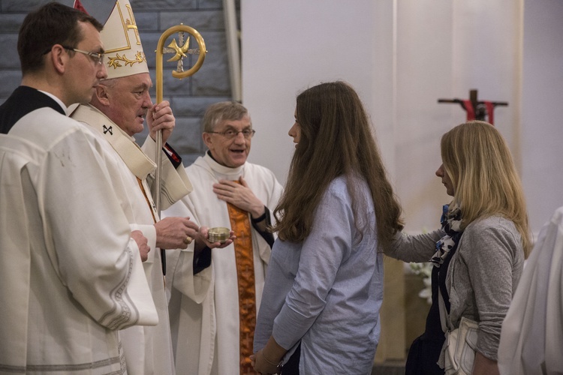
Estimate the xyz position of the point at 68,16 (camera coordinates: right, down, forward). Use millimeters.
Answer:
(-604, -485, 1925)

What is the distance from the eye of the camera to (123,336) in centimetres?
222

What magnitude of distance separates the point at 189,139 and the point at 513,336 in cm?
345

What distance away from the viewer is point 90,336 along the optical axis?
1.78 metres

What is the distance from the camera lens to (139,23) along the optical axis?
483 cm

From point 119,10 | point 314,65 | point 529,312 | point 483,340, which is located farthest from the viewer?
point 314,65

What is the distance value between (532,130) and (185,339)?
115 inches

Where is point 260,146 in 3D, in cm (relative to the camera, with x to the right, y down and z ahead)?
(-14, -26, 428)

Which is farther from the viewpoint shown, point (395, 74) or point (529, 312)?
point (395, 74)

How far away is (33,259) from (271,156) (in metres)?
2.62

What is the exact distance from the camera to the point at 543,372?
5.31 ft

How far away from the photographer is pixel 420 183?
491 centimetres

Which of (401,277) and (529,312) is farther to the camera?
(401,277)

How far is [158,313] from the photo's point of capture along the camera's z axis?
102 inches

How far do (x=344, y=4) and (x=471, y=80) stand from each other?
125cm

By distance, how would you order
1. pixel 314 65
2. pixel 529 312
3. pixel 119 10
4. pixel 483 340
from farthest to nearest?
pixel 314 65, pixel 119 10, pixel 483 340, pixel 529 312

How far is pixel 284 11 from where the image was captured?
14.0 ft

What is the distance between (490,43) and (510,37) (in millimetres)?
148

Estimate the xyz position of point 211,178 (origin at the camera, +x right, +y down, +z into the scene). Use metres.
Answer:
(-0.37, -0.05, 3.57)

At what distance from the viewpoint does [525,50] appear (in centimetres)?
474

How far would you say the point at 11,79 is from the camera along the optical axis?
16.0ft

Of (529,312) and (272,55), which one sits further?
(272,55)

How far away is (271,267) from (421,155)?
2847 mm
